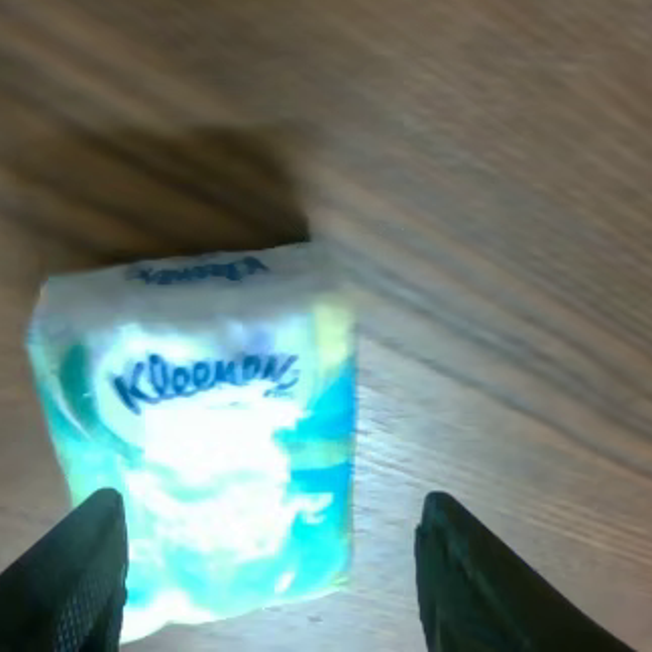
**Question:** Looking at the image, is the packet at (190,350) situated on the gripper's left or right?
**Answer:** left

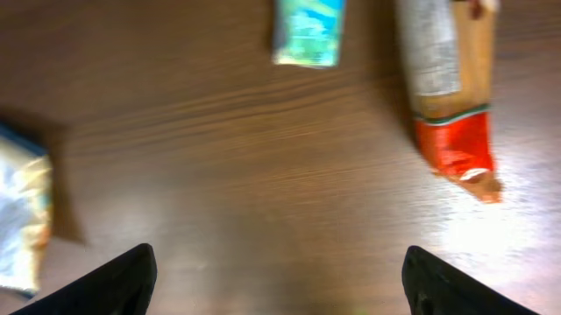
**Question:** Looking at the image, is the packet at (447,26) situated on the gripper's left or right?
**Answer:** right

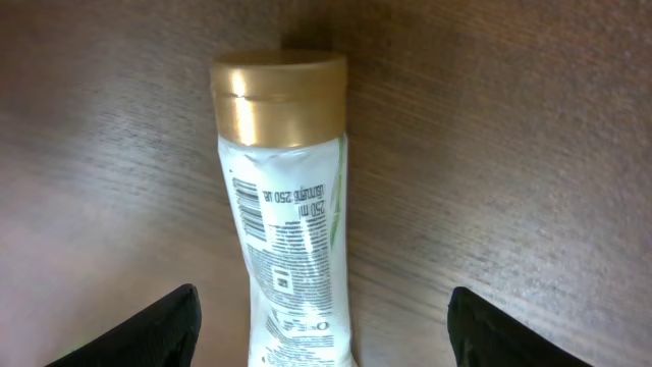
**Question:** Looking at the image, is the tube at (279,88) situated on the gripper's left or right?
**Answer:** left

